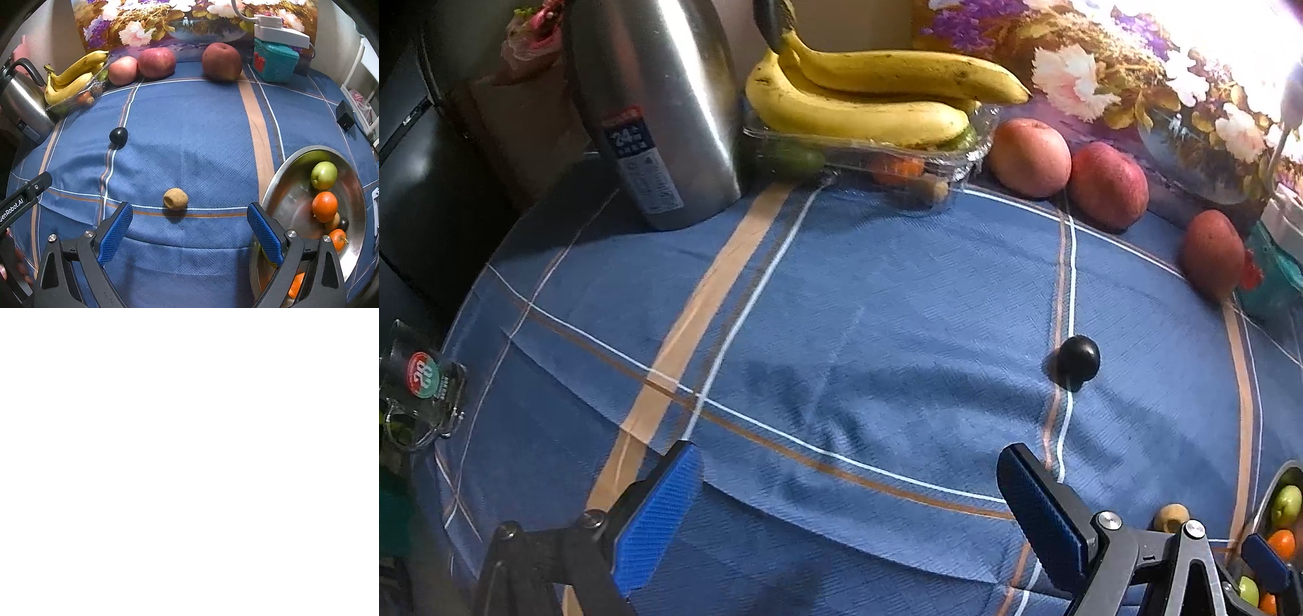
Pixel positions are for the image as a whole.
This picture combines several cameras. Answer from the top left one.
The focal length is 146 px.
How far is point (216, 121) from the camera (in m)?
0.195
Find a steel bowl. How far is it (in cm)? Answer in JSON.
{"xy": [281, 189], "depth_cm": 14.2}
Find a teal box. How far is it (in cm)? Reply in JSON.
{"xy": [273, 60], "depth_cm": 18.4}
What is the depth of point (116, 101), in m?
0.244
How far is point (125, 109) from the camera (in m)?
0.230
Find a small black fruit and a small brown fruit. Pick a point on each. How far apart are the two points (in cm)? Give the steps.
Small black fruit: pixel (118, 135), depth ≈ 18.8 cm
Small brown fruit: pixel (176, 198), depth ≈ 14.3 cm
Gap in the image plane ≈ 11.5 cm
Depth gap = 18.8 - 14.3 = 4.5 cm
Total distance = √(gap in the image plane² + depth gap²) = √(11.5² + 4.5²) = 12.3 cm
